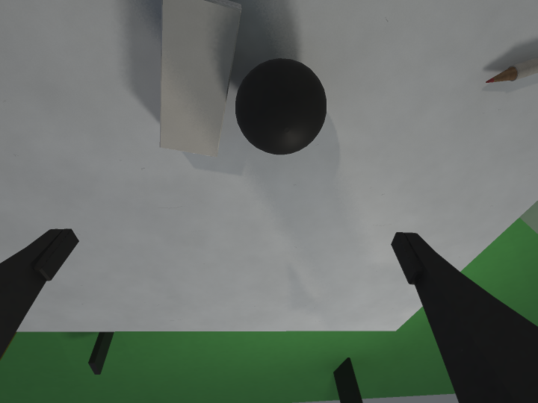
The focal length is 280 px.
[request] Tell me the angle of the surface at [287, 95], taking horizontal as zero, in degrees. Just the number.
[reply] 36
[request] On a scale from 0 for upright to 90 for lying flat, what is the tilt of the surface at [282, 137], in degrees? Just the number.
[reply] 80
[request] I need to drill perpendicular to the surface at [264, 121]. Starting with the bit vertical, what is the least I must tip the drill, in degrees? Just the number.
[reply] 26
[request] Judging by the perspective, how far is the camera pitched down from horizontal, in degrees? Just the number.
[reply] 48
